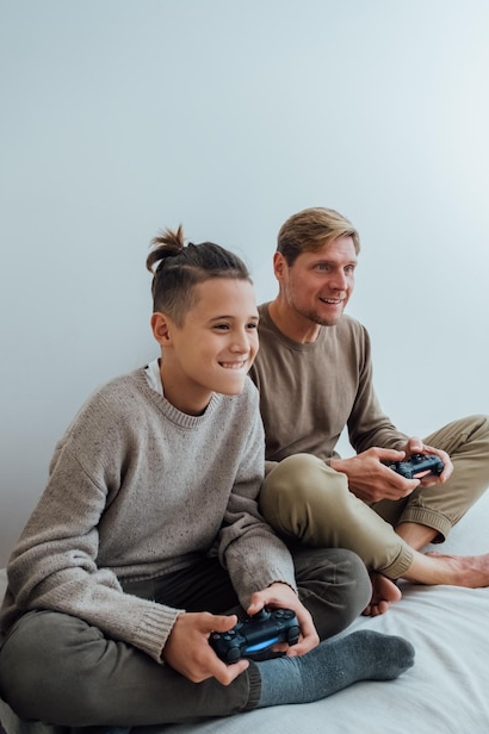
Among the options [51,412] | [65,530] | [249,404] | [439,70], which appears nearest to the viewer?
[65,530]

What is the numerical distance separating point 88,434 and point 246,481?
1.00 ft

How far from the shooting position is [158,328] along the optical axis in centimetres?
120

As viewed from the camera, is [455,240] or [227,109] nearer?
[227,109]

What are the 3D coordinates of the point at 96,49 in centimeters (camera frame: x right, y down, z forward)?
(-26, -57, 148)

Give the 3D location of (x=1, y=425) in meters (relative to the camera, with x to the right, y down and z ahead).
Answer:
(-0.44, 0.11, 1.50)

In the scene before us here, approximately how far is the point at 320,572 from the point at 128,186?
31.3 inches

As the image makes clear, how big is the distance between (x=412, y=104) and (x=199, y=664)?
152cm

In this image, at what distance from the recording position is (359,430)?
167 cm

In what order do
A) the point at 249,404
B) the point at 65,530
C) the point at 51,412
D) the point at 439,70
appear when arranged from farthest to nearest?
the point at 439,70 → the point at 51,412 → the point at 249,404 → the point at 65,530

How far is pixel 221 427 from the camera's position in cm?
125

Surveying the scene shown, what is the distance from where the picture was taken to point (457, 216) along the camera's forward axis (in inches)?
84.5

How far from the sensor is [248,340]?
1.16 metres

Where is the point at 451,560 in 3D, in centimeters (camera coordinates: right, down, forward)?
(35, 33, 143)

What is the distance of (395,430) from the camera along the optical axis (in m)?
1.65

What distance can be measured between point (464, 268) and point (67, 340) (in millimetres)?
1141

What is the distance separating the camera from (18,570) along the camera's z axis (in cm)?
106

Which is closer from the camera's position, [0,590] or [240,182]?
[0,590]

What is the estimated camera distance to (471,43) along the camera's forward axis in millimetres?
2065

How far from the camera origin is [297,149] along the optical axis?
6.02 feet

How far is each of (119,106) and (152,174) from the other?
0.14 m

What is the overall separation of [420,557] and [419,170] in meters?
1.06
